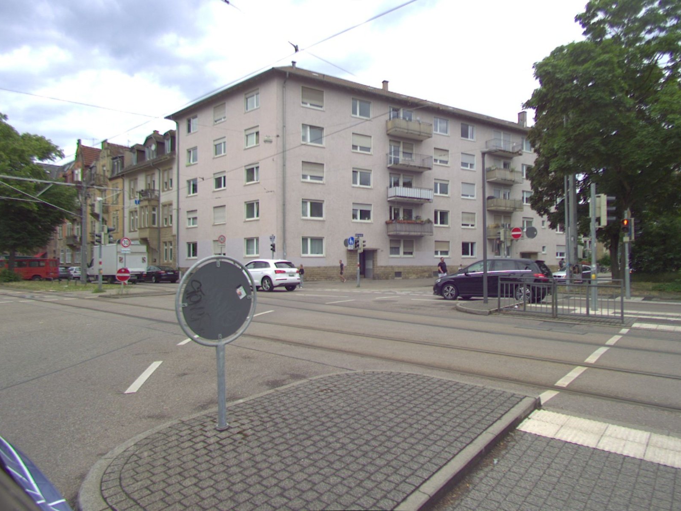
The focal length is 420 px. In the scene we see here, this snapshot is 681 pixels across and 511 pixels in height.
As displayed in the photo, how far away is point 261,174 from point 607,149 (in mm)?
24149

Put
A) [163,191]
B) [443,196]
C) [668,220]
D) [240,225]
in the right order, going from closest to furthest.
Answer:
[668,220] → [240,225] → [443,196] → [163,191]

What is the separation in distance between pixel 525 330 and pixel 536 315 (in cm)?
236

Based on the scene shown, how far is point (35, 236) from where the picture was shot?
3451 centimetres

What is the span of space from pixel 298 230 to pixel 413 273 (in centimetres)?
1176

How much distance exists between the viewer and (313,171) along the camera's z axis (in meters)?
33.9

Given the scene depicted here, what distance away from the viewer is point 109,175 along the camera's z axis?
5298cm

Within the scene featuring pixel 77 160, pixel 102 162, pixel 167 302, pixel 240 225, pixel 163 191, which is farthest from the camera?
pixel 77 160

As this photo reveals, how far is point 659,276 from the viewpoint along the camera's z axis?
25736 millimetres

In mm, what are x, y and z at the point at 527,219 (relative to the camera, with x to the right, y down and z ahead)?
(20803, -3882, 46260)

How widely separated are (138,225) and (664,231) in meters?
45.7

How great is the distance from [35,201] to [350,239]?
23896 mm

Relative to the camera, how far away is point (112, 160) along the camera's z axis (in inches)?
2103

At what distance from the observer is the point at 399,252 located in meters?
37.8

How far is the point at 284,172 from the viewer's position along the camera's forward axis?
32601 mm

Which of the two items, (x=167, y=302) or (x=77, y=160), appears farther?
(x=77, y=160)

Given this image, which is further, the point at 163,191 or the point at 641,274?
the point at 163,191

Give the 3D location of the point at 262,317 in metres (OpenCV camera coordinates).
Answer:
(-2.16, 1.67, 11.97)

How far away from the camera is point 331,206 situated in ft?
113

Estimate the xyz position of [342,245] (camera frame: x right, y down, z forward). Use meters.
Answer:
(0.19, -0.77, 34.87)

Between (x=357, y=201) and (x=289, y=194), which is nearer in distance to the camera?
(x=289, y=194)

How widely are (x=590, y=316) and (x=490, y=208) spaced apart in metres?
34.8

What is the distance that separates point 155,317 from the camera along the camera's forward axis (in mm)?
12421
